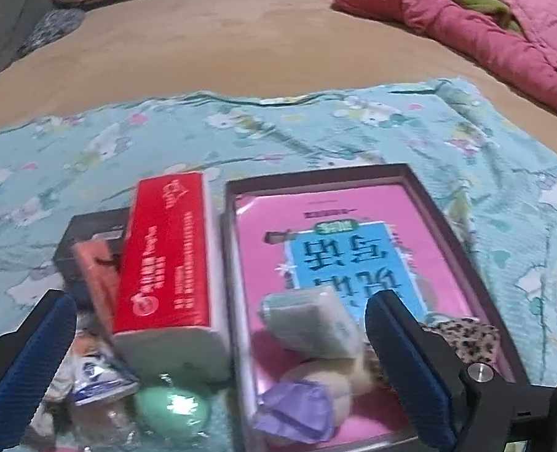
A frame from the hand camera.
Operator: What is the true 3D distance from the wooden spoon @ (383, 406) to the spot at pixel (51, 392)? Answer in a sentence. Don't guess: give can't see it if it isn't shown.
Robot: can't see it
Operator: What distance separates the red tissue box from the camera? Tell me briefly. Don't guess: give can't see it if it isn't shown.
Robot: Depth: 28.1 cm.
